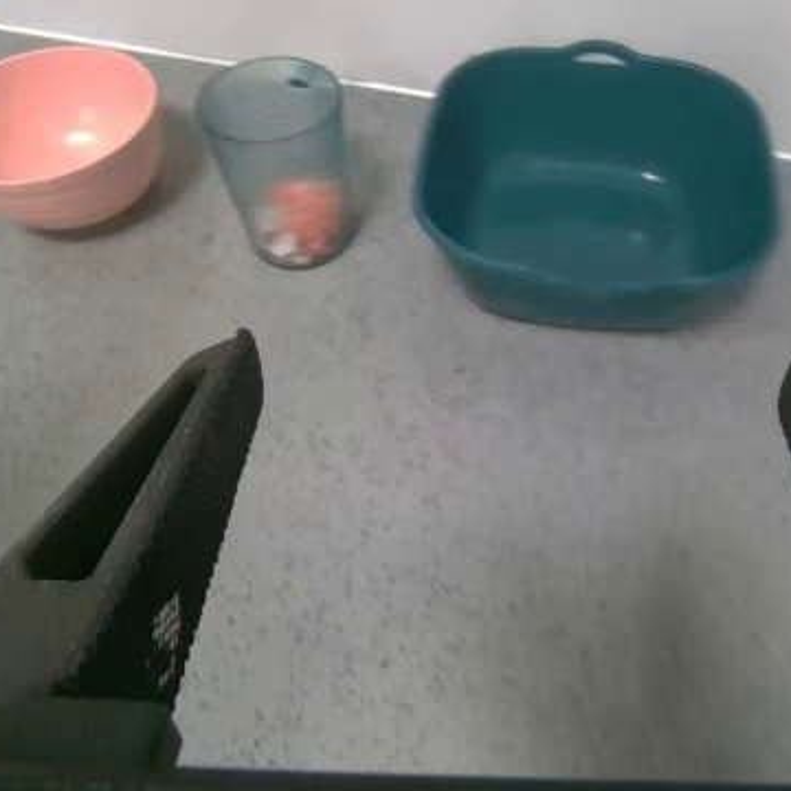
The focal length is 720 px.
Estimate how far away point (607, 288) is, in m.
0.391
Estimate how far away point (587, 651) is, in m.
0.346
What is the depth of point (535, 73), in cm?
49.6
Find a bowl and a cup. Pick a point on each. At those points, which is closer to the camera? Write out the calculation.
Bowl: at (42, 135), depth: about 51.1 cm
Cup: at (275, 161), depth: about 40.5 cm
Compare the depths: 40.5 < 51.1
Closer to the camera: cup
